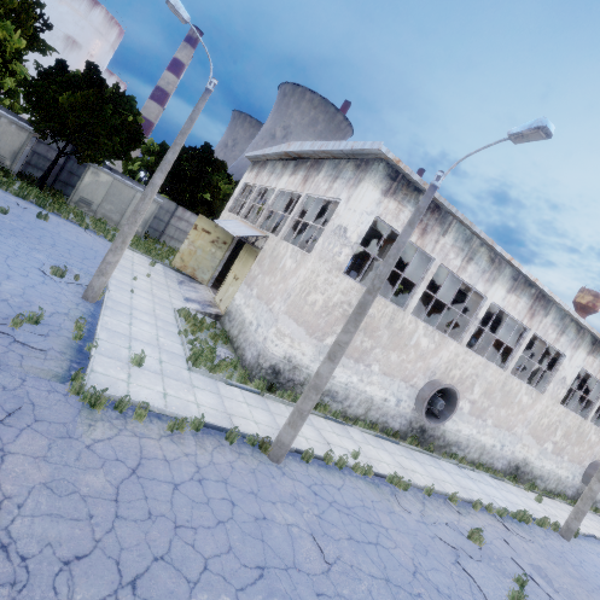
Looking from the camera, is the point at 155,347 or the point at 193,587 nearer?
the point at 193,587

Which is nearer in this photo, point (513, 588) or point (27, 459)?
point (27, 459)

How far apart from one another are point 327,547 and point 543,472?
2299 cm

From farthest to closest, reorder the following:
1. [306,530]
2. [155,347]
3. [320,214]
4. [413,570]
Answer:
1. [320,214]
2. [155,347]
3. [413,570]
4. [306,530]

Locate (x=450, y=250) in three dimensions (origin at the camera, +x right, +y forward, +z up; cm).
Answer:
(663, 1670, 224)

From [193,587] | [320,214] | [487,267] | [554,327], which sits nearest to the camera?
[193,587]

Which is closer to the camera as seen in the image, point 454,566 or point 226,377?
point 454,566

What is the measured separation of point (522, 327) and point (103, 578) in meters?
25.6

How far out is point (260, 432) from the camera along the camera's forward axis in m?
11.7

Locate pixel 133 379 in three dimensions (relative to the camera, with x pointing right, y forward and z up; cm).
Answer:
(-447, 1065, -208)

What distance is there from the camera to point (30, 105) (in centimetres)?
2318

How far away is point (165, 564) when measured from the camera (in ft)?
20.6

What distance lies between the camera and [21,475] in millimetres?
6279

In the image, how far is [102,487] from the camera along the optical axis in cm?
691

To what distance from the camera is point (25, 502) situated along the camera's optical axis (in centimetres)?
592

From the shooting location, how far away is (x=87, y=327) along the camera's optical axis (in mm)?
11927

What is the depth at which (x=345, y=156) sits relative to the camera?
1652 cm

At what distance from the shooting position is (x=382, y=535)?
1041 cm

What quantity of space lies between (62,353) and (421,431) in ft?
53.3

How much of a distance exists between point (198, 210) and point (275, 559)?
3177 centimetres

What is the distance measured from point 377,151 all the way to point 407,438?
13.4 meters

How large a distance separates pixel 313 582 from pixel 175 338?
9.77m

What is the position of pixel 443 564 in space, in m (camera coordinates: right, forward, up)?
(3.82, 10.78, -6.94)
